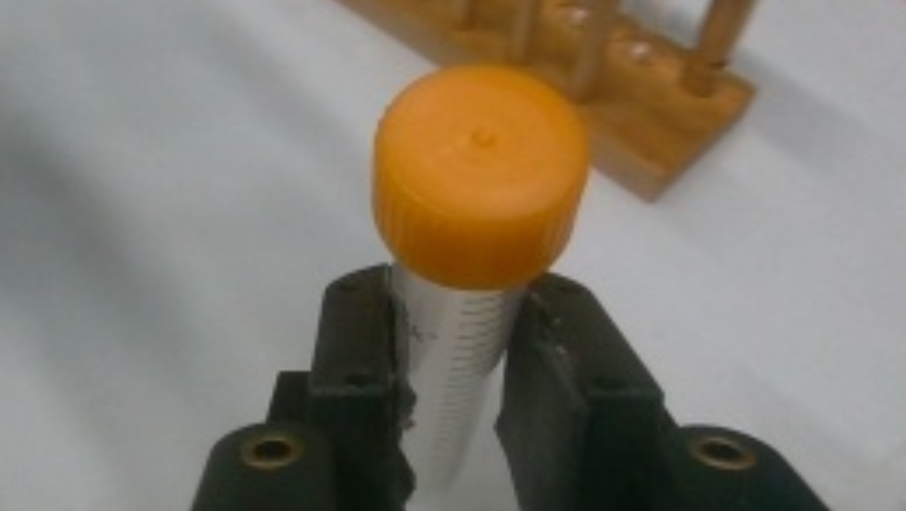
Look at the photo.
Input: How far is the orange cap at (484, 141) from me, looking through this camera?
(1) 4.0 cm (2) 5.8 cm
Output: (2)
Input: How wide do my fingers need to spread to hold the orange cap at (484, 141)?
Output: 1.6 cm
